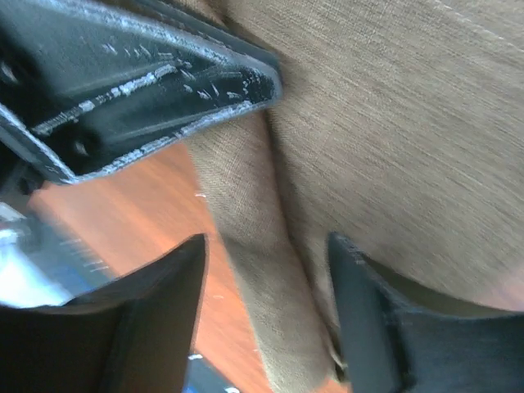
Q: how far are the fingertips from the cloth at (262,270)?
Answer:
approximately 0.017 m
